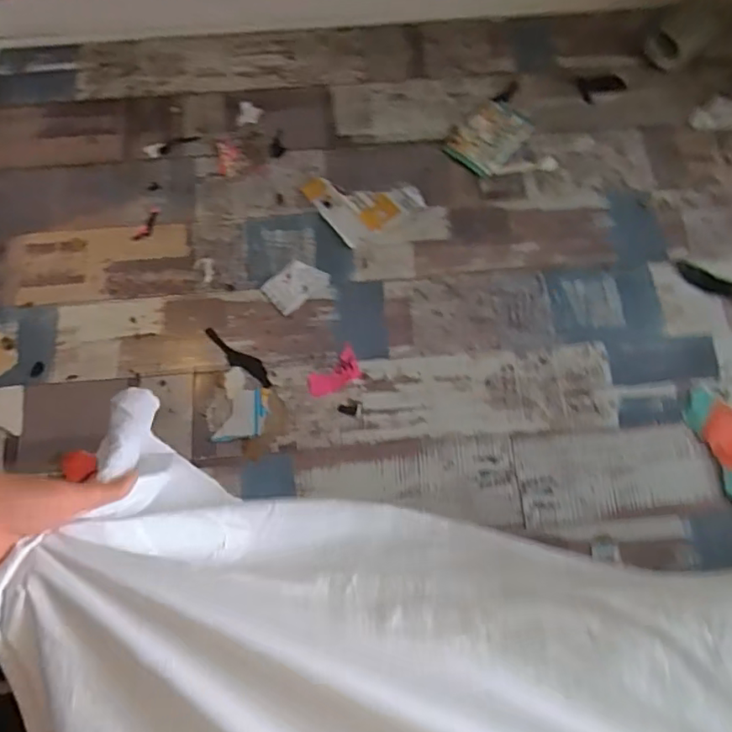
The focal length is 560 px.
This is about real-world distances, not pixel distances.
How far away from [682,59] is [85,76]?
128.9cm

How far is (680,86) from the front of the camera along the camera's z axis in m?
1.208

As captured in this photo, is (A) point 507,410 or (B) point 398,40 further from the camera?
(B) point 398,40

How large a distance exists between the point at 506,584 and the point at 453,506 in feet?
1.381

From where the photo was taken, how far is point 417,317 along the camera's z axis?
1.082 meters

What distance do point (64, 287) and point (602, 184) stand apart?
3.589 ft

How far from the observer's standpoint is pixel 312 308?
109.4cm

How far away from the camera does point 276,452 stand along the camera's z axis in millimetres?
1012

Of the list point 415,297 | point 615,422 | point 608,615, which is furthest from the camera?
point 415,297

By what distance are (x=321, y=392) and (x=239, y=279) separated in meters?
0.280

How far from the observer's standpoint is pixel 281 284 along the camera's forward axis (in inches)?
43.48

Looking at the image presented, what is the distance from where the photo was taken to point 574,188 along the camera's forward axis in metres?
1.175

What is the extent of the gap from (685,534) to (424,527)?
0.497 meters

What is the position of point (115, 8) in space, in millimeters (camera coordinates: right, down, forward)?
(-531, -757, 1208)

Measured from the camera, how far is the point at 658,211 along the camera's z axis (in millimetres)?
1145

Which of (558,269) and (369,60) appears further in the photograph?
(369,60)

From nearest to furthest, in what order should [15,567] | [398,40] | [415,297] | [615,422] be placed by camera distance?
1. [15,567]
2. [615,422]
3. [415,297]
4. [398,40]

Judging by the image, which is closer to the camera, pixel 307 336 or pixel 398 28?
pixel 307 336

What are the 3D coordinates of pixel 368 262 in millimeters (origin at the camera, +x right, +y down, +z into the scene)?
(5, -207, 1131)

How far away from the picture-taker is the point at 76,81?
1.225 m

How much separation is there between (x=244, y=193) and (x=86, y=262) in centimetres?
33.9

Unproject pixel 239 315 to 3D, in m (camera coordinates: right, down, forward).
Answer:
(-0.242, -0.097, 1.083)

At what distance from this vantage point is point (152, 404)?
0.707 m
